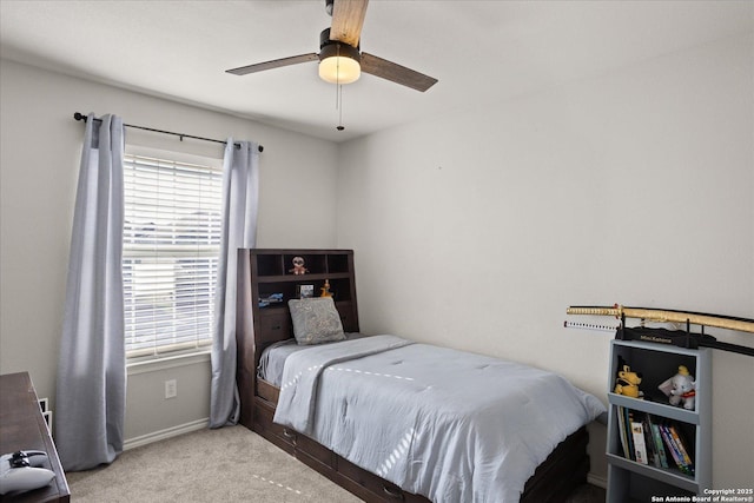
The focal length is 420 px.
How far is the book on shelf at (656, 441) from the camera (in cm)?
204.7
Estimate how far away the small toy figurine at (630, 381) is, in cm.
214.6
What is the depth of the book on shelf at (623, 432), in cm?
212.9
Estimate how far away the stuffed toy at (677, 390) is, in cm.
203.7
